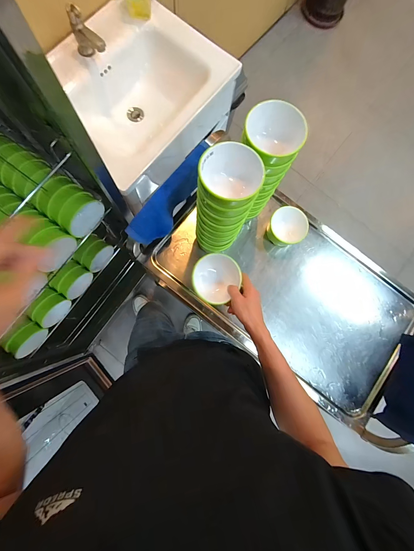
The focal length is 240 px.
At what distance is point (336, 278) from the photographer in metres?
0.725

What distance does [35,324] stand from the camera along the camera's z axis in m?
0.732

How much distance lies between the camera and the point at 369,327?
71.4 cm

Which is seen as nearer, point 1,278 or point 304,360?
point 1,278

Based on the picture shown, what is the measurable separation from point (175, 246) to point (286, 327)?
398mm

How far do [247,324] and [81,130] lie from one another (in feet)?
1.402

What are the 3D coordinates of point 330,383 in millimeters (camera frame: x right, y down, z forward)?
(346, 304, 680)

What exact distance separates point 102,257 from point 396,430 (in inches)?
36.90

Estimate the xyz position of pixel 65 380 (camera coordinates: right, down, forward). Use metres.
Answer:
(-0.614, 0.457, 1.050)

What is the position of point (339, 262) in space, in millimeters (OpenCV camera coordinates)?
(394, -39, 720)

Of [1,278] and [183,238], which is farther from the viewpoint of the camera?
[183,238]

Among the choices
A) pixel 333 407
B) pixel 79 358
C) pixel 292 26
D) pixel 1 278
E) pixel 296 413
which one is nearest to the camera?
pixel 1 278

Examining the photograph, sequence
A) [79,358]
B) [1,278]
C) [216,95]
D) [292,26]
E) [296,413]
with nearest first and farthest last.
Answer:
[1,278]
[296,413]
[216,95]
[79,358]
[292,26]

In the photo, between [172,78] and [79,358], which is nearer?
[172,78]

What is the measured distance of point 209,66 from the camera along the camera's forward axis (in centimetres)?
78.0

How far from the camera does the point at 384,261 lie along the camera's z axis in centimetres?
151.6

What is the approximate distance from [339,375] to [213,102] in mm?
918

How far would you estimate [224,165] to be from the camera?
425 millimetres

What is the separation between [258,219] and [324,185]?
114.2 centimetres

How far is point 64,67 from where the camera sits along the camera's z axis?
2.351 feet

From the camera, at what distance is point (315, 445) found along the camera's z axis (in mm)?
394

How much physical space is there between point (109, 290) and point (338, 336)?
0.876 m

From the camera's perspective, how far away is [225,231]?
54.2 cm
